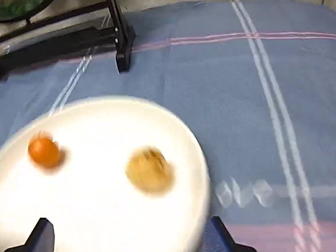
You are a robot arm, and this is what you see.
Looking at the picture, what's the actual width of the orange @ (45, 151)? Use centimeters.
About 4.5 cm across.
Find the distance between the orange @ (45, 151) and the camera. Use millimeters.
That's 287 mm.
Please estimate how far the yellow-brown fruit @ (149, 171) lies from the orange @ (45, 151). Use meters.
approx 0.131 m
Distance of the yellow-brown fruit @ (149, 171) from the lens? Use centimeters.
Maybe 21.9 cm.
